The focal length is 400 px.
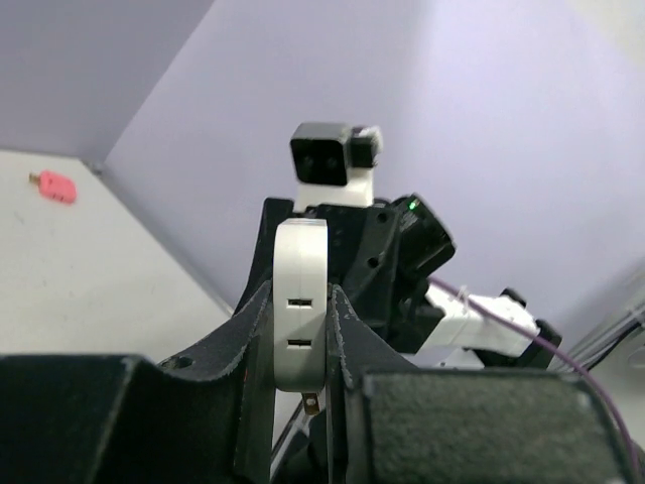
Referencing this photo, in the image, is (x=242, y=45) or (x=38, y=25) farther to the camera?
(x=242, y=45)

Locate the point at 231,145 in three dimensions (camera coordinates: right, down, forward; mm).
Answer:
(-193, -212, 846)

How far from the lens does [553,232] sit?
28.41 inches

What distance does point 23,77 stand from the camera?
0.627 metres

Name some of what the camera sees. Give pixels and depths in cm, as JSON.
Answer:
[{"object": "white plug adapter", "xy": [299, 338], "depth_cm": 11.9}]

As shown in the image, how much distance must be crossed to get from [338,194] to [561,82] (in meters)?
0.624

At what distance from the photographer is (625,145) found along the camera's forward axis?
2.221 ft

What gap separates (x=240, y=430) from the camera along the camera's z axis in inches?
2.80

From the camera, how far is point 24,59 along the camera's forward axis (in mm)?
608

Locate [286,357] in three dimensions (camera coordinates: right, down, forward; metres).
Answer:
(-0.010, 0.034, 0.119)

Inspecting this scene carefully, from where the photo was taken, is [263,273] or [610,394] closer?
[263,273]

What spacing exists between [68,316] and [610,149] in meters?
0.904

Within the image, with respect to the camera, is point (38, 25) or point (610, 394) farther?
point (610, 394)

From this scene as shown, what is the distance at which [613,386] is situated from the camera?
0.701 metres

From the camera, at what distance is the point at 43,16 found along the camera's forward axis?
0.583m

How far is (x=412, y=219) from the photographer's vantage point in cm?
33.5

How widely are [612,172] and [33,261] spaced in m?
0.946

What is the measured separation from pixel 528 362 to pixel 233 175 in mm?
650
